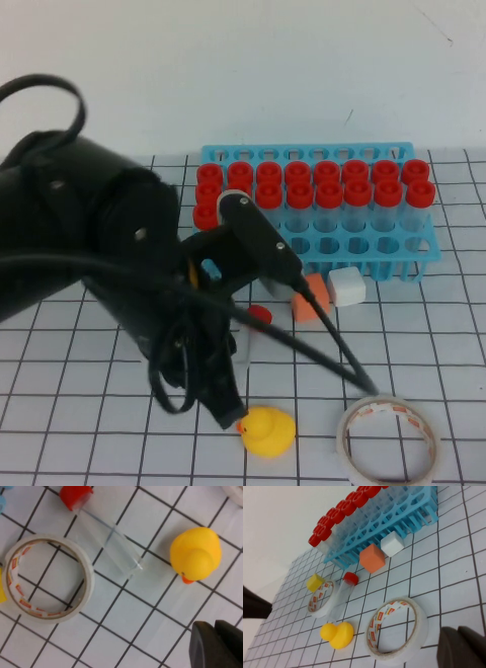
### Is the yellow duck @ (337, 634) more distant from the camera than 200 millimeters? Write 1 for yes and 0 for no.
1

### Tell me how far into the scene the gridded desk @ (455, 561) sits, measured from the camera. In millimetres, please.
316

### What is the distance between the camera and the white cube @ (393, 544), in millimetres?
407

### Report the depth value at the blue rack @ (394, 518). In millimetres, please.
395

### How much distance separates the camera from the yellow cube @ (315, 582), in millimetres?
529

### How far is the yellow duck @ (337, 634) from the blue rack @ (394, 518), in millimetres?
218

